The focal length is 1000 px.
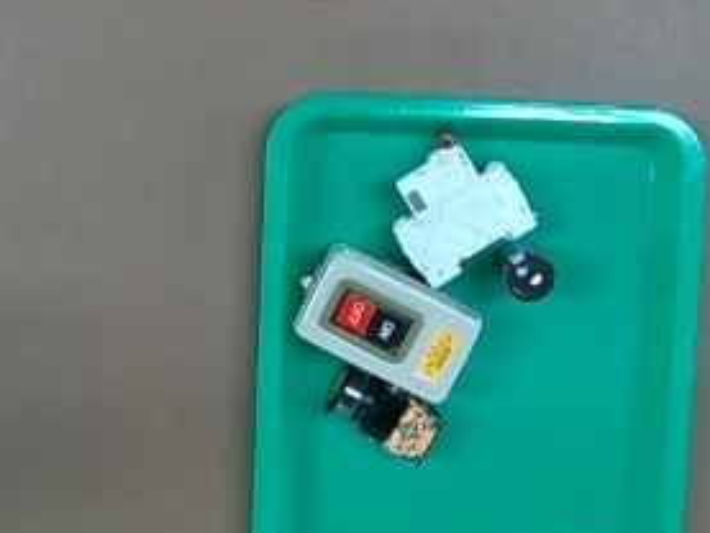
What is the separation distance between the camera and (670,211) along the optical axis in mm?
605

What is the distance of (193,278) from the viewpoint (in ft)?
2.036

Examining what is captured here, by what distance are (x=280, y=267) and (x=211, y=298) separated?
0.200 feet

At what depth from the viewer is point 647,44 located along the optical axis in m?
0.606

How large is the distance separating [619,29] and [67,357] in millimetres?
399

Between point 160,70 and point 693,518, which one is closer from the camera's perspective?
point 160,70

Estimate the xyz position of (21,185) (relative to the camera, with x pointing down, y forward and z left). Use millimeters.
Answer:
(-51, 610, 207)

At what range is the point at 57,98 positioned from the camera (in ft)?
1.976

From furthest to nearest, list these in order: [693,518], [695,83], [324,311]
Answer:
[693,518] → [695,83] → [324,311]

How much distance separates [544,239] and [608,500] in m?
0.173

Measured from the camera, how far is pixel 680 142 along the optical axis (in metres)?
0.590

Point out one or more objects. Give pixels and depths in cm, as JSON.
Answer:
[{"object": "green tray", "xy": [636, 336], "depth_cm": 63.0}]

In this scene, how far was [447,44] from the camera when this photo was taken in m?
0.603

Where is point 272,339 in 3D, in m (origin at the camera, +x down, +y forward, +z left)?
(0.042, 0.595, 0.049)

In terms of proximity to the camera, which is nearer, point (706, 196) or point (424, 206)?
point (424, 206)

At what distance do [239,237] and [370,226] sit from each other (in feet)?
0.267

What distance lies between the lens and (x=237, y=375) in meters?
0.631

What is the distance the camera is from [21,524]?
2.105 ft
